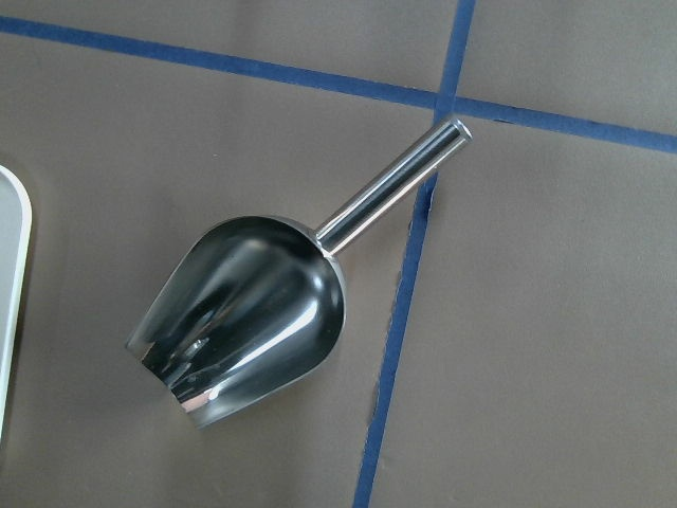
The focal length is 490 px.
**What distance is pixel column 313, row 363 from the camera at? No need to be exact.**
Roughly 28 cm

**Is pixel column 571, row 89 out past 50 cm from the camera?**
Nope

**How far does the camera sit from pixel column 18, row 355? No need to be exact.**
Roughly 32 cm

**I'd like the distance from the camera to pixel column 25, row 488. No need to be exact.**
Roughly 33 cm

**What distance is pixel column 587, row 461 from the camera at? No need to be exact.**
Roughly 31 cm

**Report the depth value at pixel column 426, row 50. No need to be exact.**
Roughly 29 cm

**how far away is pixel column 60, row 334 from the camera in this shot
No need to be exact.**
Roughly 32 cm

